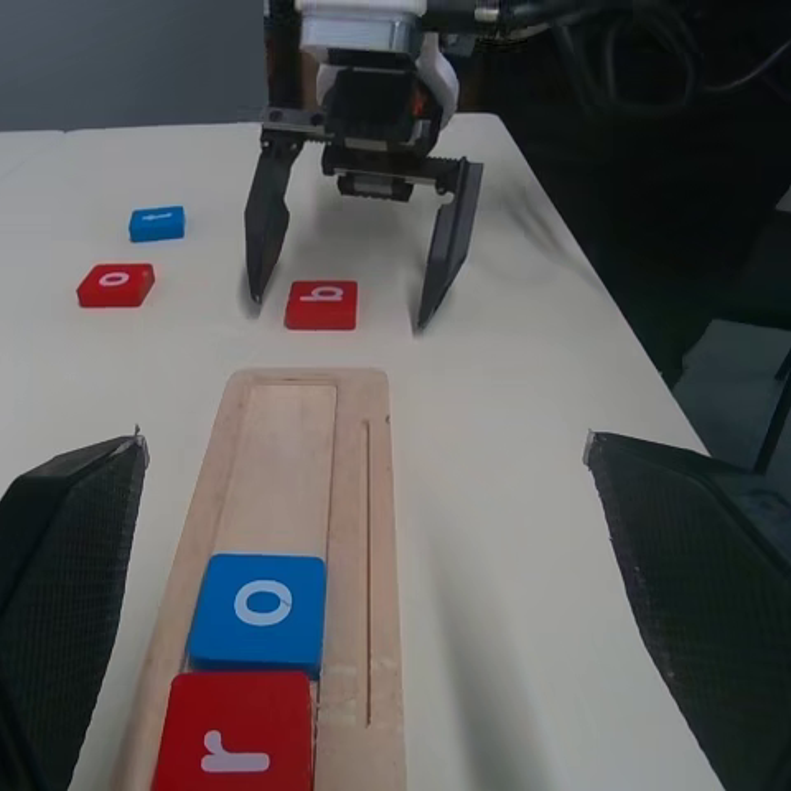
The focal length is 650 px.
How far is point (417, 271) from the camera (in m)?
0.326
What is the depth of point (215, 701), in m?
0.134
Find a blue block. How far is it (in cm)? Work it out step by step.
Location: (259, 610)
Edges: (197, 610), (323, 617)
Apparent size = √((323 − 197)² + (617 − 610)²) = 126 px
Real size ≈ 3.0 cm
Distance from the camera = focal length × real size ÷ apparent size = 650 × 3.0 ÷ 126 = 15.5 cm
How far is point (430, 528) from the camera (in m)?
0.190
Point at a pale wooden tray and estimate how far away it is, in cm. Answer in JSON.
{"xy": [295, 477], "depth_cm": 19.8}
